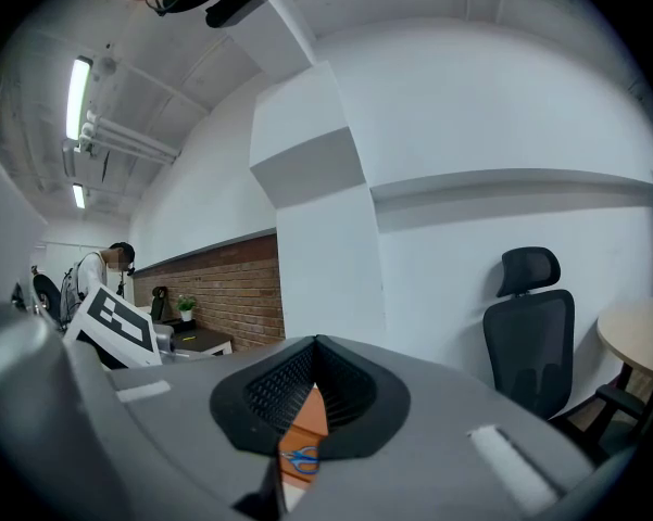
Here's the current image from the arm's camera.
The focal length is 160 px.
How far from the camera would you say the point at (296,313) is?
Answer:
Approximately 654 mm.
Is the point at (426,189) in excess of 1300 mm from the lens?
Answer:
No
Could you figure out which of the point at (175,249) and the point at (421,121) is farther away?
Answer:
I think the point at (175,249).
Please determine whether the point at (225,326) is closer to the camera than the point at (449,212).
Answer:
No
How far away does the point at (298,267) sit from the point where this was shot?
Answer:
652 mm or so.
